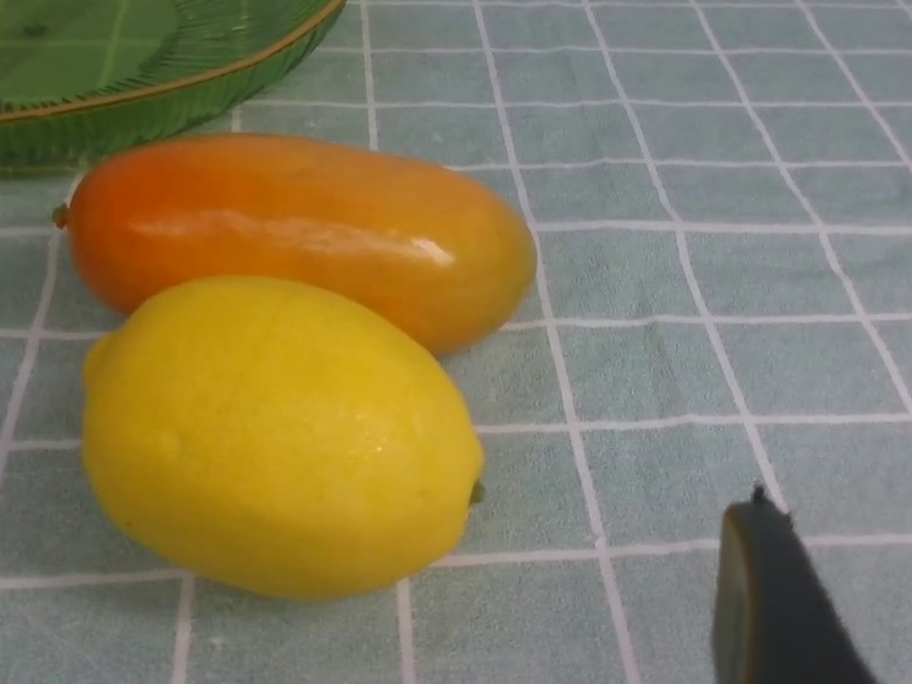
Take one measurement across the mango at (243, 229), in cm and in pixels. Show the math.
Real size ≈ 11.8 cm
Opposite edges: (69, 205), (534, 269)
Size in pixels = sqrt((534 - 69)^2 + (269 - 205)^2) = 469 px
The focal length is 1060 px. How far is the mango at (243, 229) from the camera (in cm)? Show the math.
Distance = focal length * real size / size in pixels = 1060 * 11.8 / 469 = 26.7 cm
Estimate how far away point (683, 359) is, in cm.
30.6
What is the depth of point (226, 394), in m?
0.20
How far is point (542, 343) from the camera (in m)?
0.31
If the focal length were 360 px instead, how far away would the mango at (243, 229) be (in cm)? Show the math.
Distance = focal length * real size / size in pixels = 360 * 11.8 / 469 = 9.1 cm
